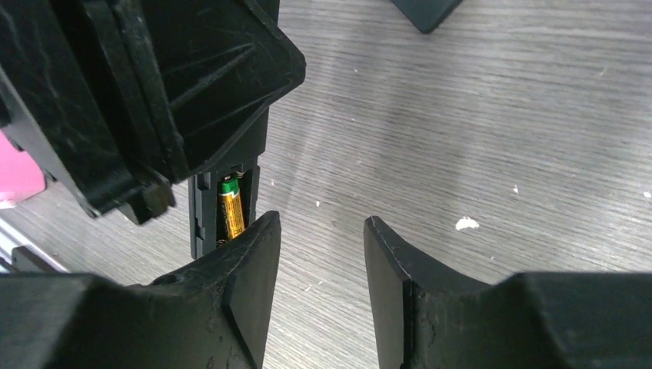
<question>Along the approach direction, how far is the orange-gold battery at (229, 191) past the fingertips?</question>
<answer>About 1.3 centimetres</answer>
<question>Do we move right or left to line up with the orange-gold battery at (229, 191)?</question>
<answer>Left</answer>
